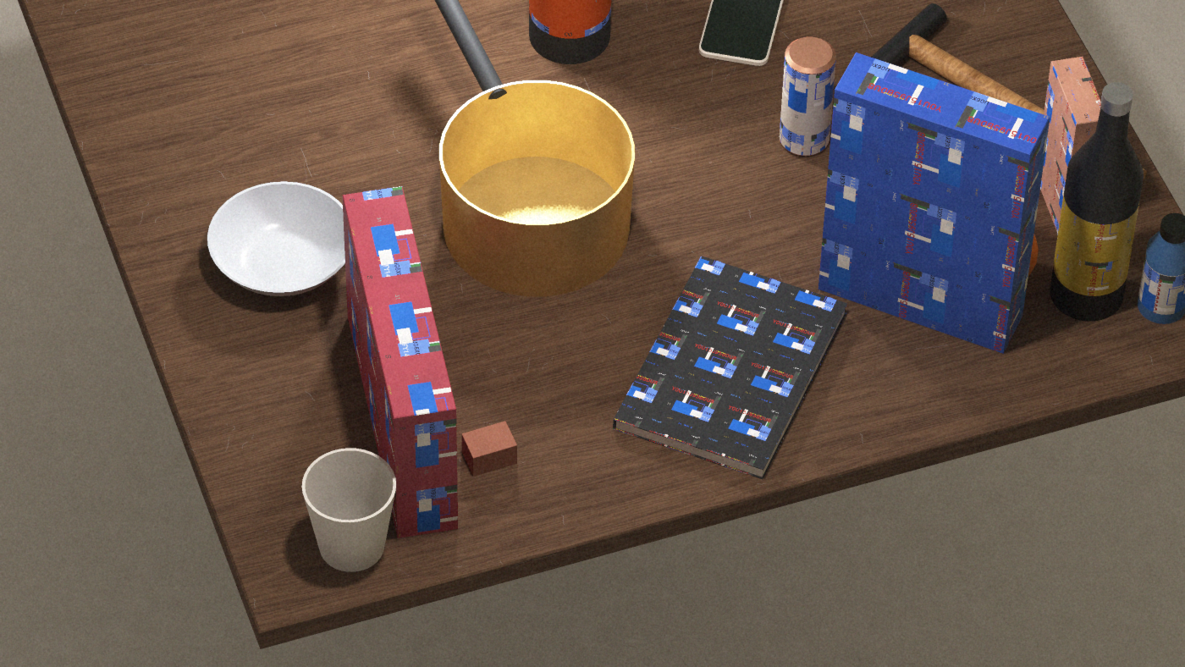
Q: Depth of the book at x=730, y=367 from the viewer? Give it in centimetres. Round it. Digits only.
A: 444
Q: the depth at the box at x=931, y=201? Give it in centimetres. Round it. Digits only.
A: 436
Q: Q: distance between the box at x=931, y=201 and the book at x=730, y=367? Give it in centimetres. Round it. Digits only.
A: 27
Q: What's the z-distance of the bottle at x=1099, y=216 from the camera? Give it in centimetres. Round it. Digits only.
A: 438
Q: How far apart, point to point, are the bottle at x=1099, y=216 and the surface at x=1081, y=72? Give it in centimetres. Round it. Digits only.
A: 18
